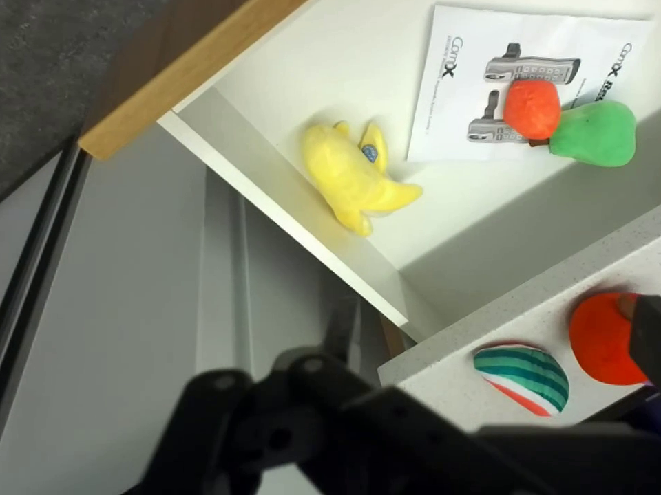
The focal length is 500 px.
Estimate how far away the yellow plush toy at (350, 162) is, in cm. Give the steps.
Physical size: about 10.3 cm
Endpoints: (323, 125), (385, 211)
Size in pixels = sqrt((385 - 323)^2 + (211 - 125)^2) = 106 px
Depth = focal length * physical size / size in pixels = 500 * 10.3 / 106 = 48.6 cm
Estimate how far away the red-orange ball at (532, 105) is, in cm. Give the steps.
Physical size: about 5.4 cm
Endpoints: (532, 80), (532, 139)
Size in pixels = 139 - 80 = 59 px
Depth = focal length * physical size / size in pixels = 500 * 5.4 / 59 = 45.8 cm
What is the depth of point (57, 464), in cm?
44.3
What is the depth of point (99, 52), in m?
1.05
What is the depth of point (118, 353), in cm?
49.0
